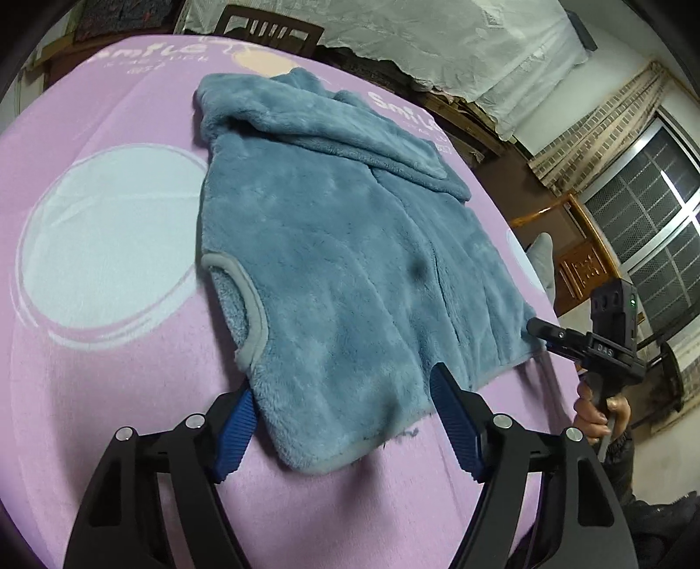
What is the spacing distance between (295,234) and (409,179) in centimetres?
19.4

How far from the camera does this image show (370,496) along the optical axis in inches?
4.63

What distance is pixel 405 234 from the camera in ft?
0.65

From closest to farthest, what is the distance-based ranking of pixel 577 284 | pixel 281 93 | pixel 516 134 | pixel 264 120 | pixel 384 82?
pixel 264 120 < pixel 281 93 < pixel 577 284 < pixel 384 82 < pixel 516 134

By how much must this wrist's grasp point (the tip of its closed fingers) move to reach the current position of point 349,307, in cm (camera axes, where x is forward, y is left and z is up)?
(0.7, 0.0, 2.9)

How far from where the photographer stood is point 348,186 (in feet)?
0.69

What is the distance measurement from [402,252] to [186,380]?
15.7cm

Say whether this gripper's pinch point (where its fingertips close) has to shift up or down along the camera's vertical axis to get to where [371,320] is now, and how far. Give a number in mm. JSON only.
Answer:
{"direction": "up", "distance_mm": 23}

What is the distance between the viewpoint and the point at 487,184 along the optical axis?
1.50m

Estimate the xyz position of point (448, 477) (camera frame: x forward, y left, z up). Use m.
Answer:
(0.145, -0.067, -0.123)

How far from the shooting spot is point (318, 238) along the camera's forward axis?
154 mm

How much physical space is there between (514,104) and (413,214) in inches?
61.79

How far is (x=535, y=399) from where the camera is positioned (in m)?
0.24

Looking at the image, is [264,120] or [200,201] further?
[264,120]

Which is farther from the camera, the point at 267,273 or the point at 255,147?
the point at 255,147

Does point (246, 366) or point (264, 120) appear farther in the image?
point (264, 120)

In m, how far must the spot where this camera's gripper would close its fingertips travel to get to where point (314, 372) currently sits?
0.02

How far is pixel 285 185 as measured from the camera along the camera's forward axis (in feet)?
0.56

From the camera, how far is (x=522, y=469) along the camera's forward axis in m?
0.05

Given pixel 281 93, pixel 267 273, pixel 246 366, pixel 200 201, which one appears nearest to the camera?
pixel 246 366

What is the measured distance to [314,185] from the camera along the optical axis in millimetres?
186

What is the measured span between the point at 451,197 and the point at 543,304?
251mm

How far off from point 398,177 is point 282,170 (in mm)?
150

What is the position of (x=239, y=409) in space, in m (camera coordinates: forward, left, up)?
(0.082, 0.039, -0.039)

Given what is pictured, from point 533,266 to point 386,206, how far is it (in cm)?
56.7

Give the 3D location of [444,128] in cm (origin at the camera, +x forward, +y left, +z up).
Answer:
(119.3, -50.7, 91.5)

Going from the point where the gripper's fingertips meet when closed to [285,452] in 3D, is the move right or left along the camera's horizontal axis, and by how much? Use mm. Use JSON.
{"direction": "left", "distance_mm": 26}
